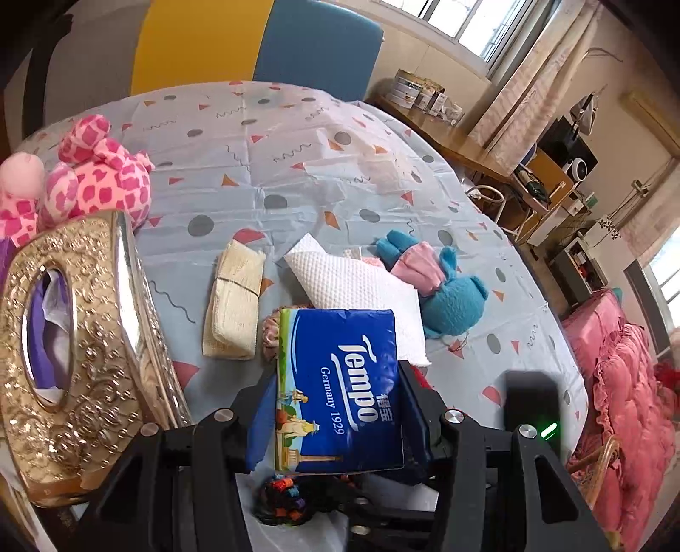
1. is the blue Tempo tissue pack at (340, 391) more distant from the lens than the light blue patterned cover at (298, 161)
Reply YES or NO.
NO
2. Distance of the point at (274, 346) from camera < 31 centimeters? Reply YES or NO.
YES
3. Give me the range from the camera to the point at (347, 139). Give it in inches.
about 15.7 inches
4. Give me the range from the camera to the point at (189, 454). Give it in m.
about 0.059 meters
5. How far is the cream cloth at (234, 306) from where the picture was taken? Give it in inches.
about 7.9 inches
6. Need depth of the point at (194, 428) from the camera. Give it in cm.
about 6.9 centimeters
